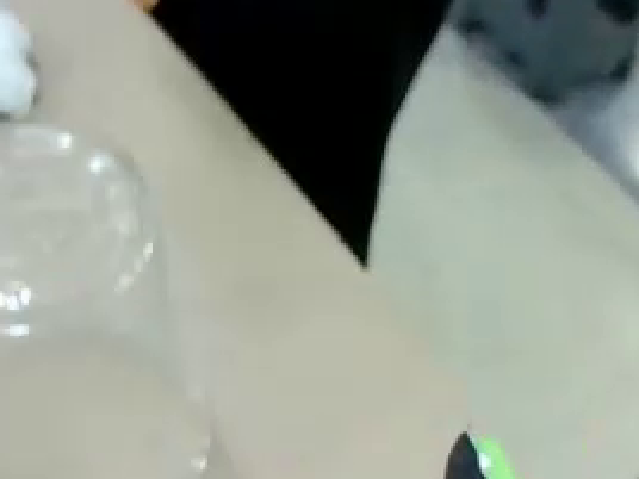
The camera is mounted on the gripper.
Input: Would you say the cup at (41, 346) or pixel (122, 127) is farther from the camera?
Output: That would be pixel (122, 127).
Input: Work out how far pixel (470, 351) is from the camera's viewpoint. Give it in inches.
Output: Approximately 56.3 in.
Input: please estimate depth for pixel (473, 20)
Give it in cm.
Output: Roughly 204.9 cm.
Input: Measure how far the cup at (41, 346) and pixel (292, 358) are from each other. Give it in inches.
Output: Approximately 5.1 in.
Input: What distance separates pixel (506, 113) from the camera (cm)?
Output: Maybe 183.8 cm.
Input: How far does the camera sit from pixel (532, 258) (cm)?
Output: The camera is 158.0 cm from pixel (532, 258).
